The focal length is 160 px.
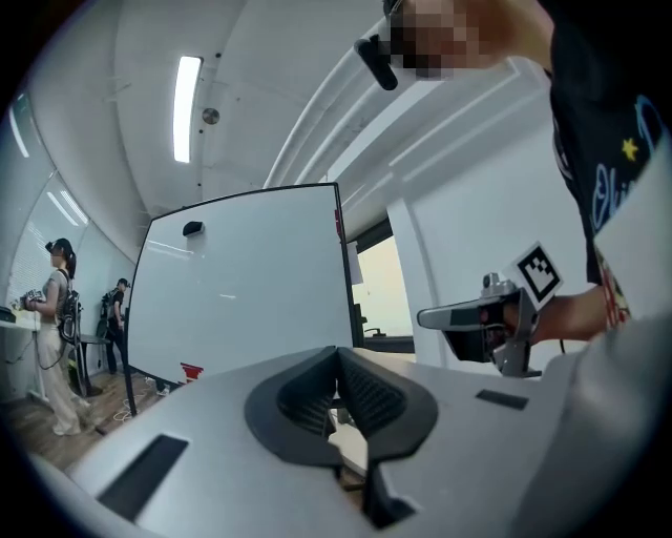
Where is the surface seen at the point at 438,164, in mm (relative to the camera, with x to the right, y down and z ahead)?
(499, -507, 609)

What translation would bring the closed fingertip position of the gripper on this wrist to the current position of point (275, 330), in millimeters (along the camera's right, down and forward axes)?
(-217, 163, 402)

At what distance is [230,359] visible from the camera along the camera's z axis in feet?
1.543

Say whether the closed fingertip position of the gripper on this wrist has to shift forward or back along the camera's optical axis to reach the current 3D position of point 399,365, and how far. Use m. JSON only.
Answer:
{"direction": "back", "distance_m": 0.039}

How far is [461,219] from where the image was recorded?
1.756 feet

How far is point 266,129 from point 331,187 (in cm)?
182.5

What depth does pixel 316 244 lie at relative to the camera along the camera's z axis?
612 millimetres

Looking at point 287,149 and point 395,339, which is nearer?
point 287,149

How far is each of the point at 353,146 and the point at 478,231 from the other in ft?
2.861

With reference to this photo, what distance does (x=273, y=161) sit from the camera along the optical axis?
2002mm

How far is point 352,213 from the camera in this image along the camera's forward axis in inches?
42.46

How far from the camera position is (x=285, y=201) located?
0.678m

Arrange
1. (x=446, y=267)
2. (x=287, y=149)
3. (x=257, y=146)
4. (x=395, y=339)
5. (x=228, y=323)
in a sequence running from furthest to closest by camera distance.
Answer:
(x=257, y=146) > (x=395, y=339) > (x=287, y=149) > (x=446, y=267) > (x=228, y=323)

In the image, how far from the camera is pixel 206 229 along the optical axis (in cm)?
63.1

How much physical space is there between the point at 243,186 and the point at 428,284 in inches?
117.46

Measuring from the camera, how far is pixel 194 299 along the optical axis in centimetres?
52.8

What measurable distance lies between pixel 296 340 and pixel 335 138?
3.319 ft

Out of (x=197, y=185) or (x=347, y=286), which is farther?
(x=197, y=185)

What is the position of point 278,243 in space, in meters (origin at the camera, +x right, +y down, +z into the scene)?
(-0.228, -0.102, 0.612)

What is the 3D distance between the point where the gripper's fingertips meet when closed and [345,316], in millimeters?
435

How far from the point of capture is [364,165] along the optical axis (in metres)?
0.930

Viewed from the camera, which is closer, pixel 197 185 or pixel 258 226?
pixel 258 226

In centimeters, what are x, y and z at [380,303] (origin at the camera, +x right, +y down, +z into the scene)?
(34.0, 26.2, 115.8)

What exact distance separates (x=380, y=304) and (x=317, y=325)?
2.468ft

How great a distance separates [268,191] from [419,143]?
2.812 ft

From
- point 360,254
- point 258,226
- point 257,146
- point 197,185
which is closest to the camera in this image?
point 258,226

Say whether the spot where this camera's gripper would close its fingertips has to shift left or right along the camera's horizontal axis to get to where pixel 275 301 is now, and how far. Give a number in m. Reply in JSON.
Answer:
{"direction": "left", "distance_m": 0.224}
